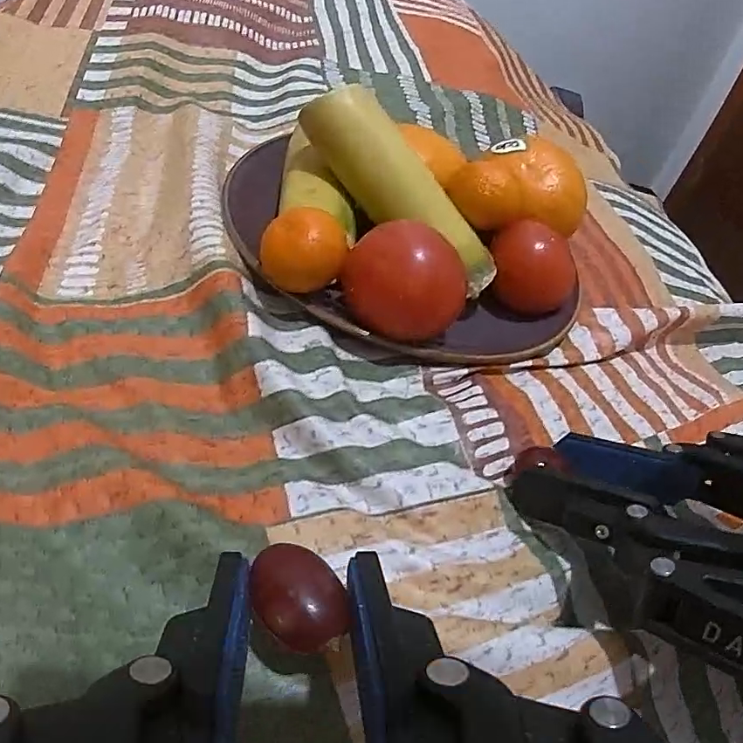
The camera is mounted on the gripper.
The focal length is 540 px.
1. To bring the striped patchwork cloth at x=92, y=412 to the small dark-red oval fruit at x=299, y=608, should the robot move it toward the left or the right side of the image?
right
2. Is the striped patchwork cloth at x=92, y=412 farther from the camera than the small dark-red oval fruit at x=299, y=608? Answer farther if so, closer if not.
farther
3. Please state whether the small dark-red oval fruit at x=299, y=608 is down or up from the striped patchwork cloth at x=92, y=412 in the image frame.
down
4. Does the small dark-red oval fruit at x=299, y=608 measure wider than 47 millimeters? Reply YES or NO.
NO.
